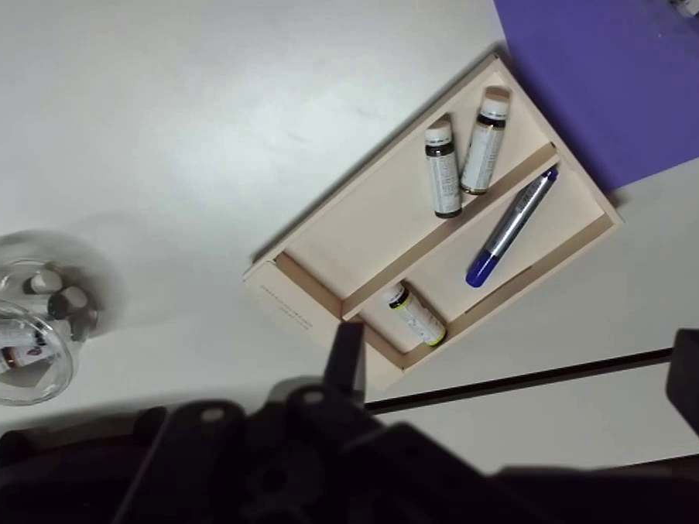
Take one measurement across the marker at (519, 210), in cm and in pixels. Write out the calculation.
True size ~ 12.6 cm
Endpoints: (468, 284), (550, 167)
Apparent size = sqrt((550 - 468)**2 + (284 - 167)**2) = 143 px
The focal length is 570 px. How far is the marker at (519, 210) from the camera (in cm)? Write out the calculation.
Depth = focal length * true size / apparent size = 570 * 12.6 / 143 = 50.2 cm
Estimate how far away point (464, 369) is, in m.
0.600
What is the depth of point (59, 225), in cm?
50.3
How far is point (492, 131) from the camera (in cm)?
44.0
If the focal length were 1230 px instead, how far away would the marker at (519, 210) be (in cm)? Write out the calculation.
Depth = focal length * true size / apparent size = 1230 * 12.6 / 143 = 108.4 cm
